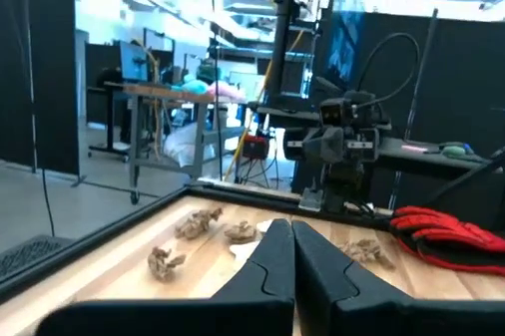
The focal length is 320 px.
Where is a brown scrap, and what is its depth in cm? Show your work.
Pixel: (160, 266)
Edge pixels: (156, 278), (170, 251)
Size in the image = sqrt((170 - 156)^2 + (278 - 251)^2) = 30 px
Physical size ≈ 4.4 cm
Distance from the camera = focal length * physical size / size in the image = 320 * 4.4 / 30 = 46.9 cm
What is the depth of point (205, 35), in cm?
447.8
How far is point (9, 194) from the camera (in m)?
2.63
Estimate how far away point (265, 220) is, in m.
0.71
